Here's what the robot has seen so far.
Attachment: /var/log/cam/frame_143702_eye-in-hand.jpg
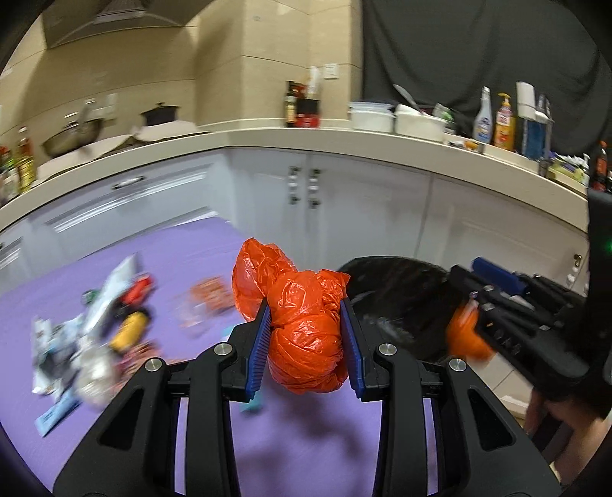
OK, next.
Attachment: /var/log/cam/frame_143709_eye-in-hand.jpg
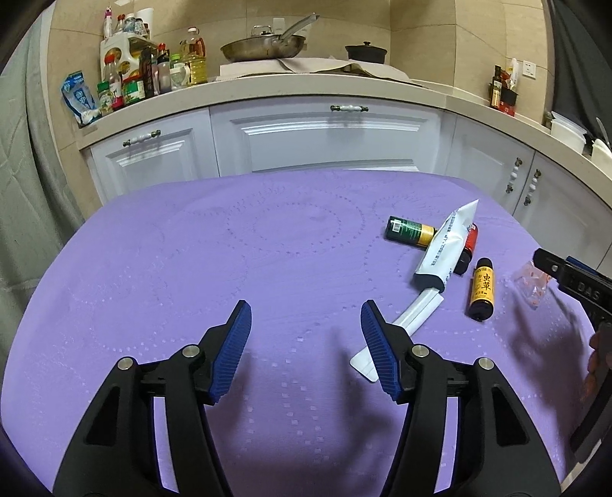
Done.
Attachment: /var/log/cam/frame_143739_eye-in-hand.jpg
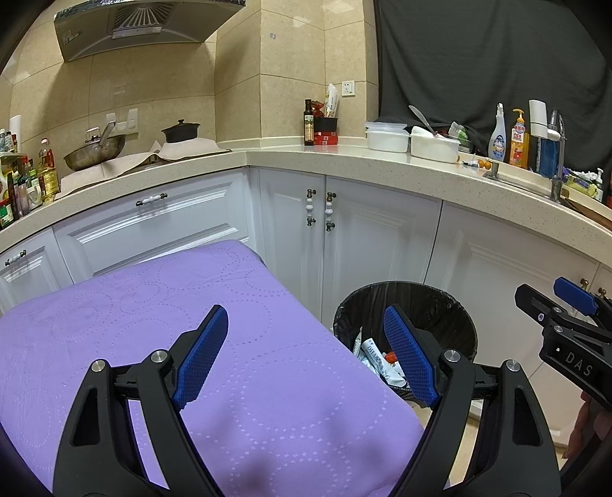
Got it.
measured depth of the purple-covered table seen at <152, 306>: 31 cm.
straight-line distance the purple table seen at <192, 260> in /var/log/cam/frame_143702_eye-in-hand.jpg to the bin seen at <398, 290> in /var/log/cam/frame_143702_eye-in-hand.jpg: 41 cm.
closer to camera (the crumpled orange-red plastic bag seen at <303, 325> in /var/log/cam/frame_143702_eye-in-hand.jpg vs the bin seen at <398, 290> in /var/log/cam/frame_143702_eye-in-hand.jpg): The crumpled orange-red plastic bag.
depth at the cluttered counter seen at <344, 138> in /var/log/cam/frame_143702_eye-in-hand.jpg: 51 cm.
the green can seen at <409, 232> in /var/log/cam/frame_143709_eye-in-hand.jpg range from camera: 23 cm.
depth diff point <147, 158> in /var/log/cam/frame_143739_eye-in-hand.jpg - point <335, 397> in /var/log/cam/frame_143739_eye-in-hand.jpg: 44 cm.
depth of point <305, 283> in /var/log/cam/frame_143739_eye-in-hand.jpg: 92 cm.
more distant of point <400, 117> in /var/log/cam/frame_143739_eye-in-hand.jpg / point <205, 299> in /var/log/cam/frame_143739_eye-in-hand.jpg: Point <400, 117> in /var/log/cam/frame_143739_eye-in-hand.jpg.
